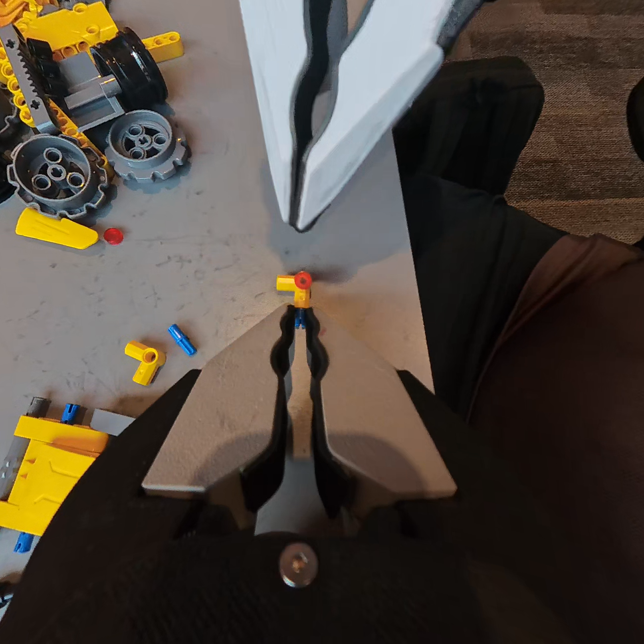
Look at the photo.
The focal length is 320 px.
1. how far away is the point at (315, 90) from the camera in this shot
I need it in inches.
4.3
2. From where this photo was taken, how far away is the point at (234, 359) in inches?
3.8
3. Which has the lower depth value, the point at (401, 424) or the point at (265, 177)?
point at (401, 424)
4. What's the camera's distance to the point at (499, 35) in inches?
48.1
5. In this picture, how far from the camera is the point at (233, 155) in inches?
7.0
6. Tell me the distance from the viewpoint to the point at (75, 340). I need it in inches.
5.5
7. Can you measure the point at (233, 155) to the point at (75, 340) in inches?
4.9
